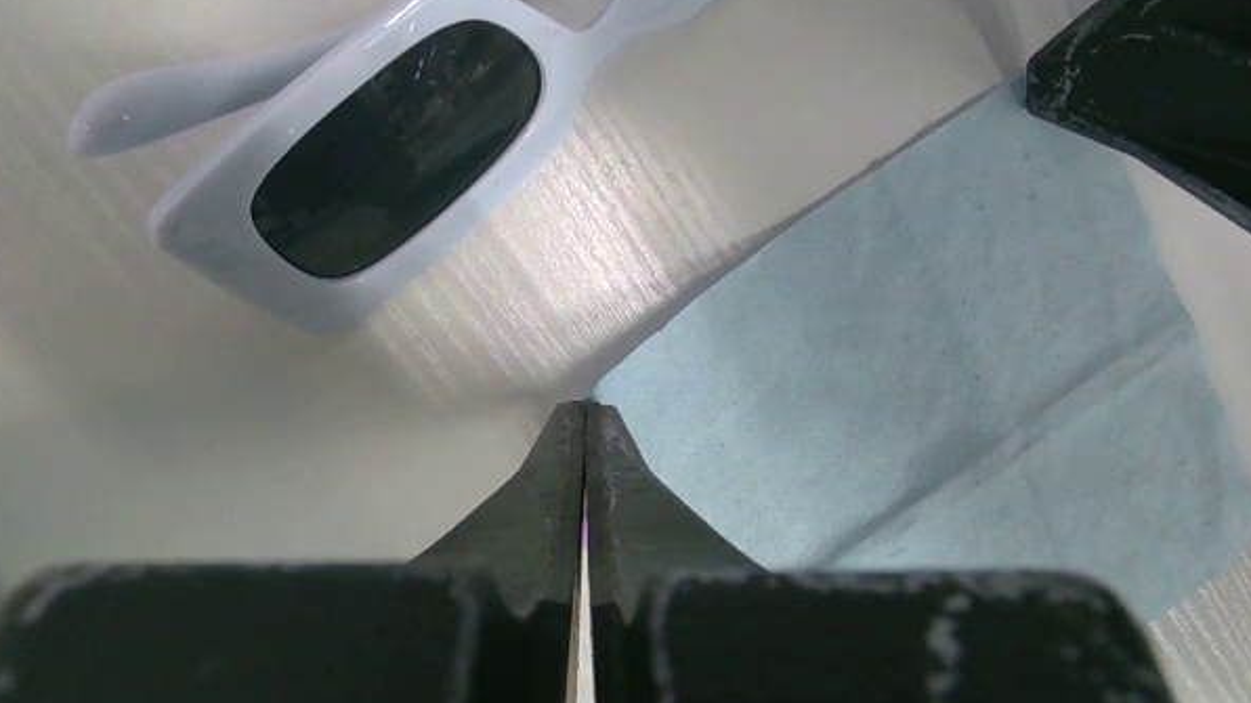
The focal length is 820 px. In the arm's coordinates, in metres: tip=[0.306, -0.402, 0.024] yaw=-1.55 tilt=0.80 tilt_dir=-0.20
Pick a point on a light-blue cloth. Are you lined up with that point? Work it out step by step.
Light-blue cloth: pixel (951, 374)
Going straight down, the gripper lands at: (577, 415)
Error right in the picture ≈ 0.082 m
Error up in the picture ≈ 0.004 m
Picture right, in the arm's axes = (cos(yaw), sin(yaw)) = (cos(-1.55), sin(-1.55)) = (0.021, -1.000)
Picture up, in the arm's axes = (-sin(yaw), cos(yaw)) = (1.000, 0.021)
Move = error right · picture right + error up · picture up = 0.082 · (0.021, -1.000) + 0.004 · (1.000, 0.021) = (0.006, -0.082) m
Goal = tip + move = (0.306, -0.402) + (0.006, -0.082) = (0.312, -0.484) m
Length of the move = √(0.006² + (-0.082)²) = 0.082 m
Lined up (within 0.02 m)? 0.082 ≥ 0.02, so no
